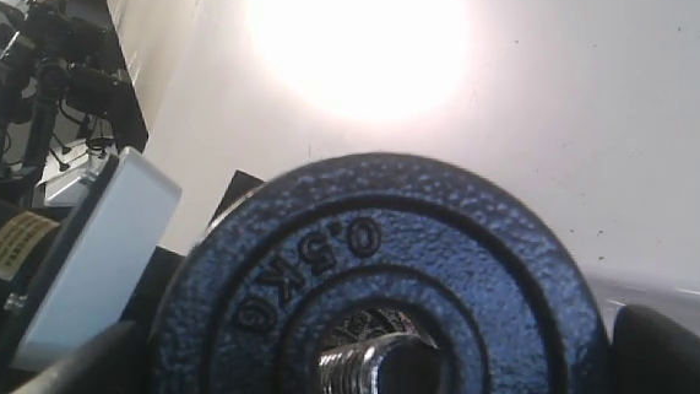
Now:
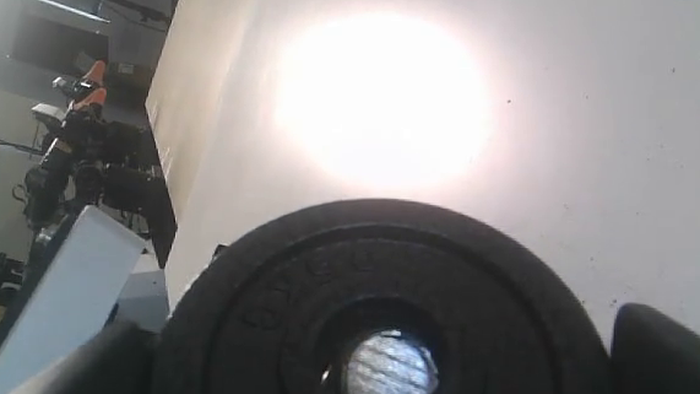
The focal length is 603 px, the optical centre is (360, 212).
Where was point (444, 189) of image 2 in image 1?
[443, 120]
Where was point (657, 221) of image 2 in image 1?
[647, 164]
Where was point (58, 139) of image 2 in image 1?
[19, 33]
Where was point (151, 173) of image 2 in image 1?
[117, 77]
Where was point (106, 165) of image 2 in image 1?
[70, 64]
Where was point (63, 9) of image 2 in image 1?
out of view
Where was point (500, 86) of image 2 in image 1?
[507, 24]
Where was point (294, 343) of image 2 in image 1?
moved
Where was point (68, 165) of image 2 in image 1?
[30, 61]
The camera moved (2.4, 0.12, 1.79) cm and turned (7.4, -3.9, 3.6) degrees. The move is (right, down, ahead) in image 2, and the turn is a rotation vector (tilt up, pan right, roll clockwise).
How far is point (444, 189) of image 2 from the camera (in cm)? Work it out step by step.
In image 1: (443, 120)
Lens distortion: small
With the camera's turn undone = (443, 120) rotated by (-7.4, 3.9, -3.6) degrees = (481, 192)
Shift in x = 481 - 444 = 37 px
Pixels from centre = 481 - 360 = 121 px
Depth = (focal length * move right - pixels from centre * move ahead) / shift = (603 * 2.4 - 121 * 1.79) / 37 = (1447.2 - 216.59) / 37 = 1230.61 / 37 = 33.3 cm
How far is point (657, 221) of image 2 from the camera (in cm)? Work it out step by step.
In image 1: (647, 164)
Lens distortion: small
With the camera's turn undone = (647, 164) rotated by (-7.4, 3.9, -3.6) degrees = (697, 222)
Shift in x = 697 - 657 = 40 px
Pixels from centre = 697 - 360 = 337 px
Depth = (focal length * move right - pixels from centre * move ahead) / shift = (603 * 2.4 - 337 * 1.79) / 40 = (1447.2 - 603.23) / 40 = 843.97 / 40 = 21.1 cm
